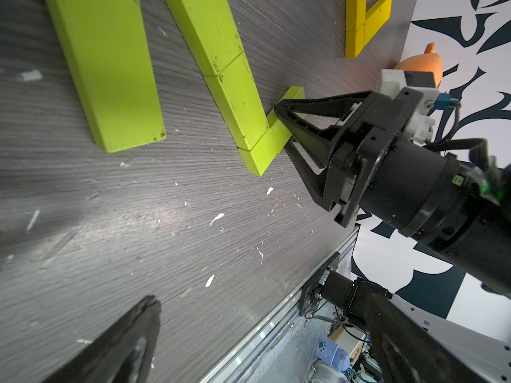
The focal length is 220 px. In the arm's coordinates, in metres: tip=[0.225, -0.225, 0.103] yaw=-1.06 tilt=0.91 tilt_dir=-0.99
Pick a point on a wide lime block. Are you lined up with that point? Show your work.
Wide lime block: pixel (112, 73)
Where the gripper would land if lowered vertically: (155, 233)
Error right in the picture ≈ -0.010 m
Error up in the picture ≈ 0.089 m
Picture right, in the arm's axes = (cos(yaw), sin(yaw)) = (cos(-1.06), sin(-1.06)) = (0.489, -0.872)
Picture up, in the arm's axes = (-sin(yaw), cos(yaw)) = (0.872, 0.489)
Move = error right · picture right + error up · picture up = -0.010 · (0.489, -0.872) + 0.089 · (0.872, 0.489) = (0.073, 0.052) m
Goal = tip + move = (0.225, -0.225) + (0.073, 0.052) = (0.298, -0.173) m
Length of the move = √(0.073² + 0.052²) = 0.090 m
Lined up (within 0.02 m)? 0.090 ≥ 0.02, so no
